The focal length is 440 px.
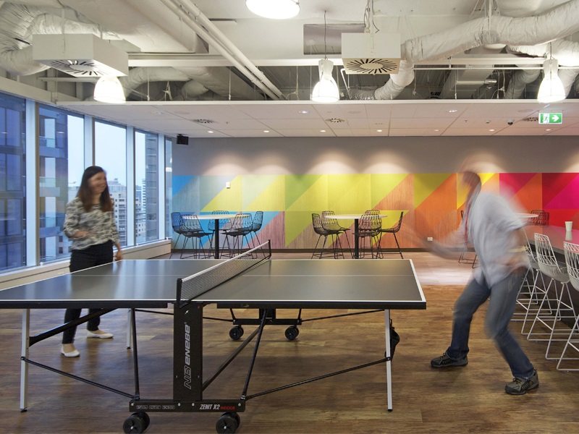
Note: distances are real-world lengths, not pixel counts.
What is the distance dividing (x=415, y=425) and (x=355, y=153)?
28.0 feet

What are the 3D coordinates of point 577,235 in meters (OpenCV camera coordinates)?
(3.30, 0.21, 5.03)

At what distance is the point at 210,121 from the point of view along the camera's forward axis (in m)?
8.41

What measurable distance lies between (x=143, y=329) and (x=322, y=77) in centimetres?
330

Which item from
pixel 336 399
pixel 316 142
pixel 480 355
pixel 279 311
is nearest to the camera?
pixel 336 399

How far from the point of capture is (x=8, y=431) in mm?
2416

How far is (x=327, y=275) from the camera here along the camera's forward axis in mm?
3068

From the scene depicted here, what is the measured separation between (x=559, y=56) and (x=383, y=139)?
17.3 feet

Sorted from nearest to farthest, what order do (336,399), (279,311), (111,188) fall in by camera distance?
(336,399) < (279,311) < (111,188)

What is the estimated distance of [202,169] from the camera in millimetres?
10828

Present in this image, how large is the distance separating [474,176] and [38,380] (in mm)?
3319

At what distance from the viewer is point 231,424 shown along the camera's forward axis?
7.63 ft

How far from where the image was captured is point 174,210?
35.9 feet

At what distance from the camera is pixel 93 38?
357 centimetres

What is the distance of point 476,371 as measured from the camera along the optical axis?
3.16 meters

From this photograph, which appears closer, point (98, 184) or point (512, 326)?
point (98, 184)

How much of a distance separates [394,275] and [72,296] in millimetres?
1979

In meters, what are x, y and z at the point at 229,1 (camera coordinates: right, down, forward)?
(-0.68, -2.41, 4.92)

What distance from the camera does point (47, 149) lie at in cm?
703

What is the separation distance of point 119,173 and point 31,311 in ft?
14.8

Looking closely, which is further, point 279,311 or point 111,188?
point 111,188

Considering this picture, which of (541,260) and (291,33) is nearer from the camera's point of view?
(541,260)

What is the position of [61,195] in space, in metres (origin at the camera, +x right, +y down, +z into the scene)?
(-3.81, -0.36, 7.33)
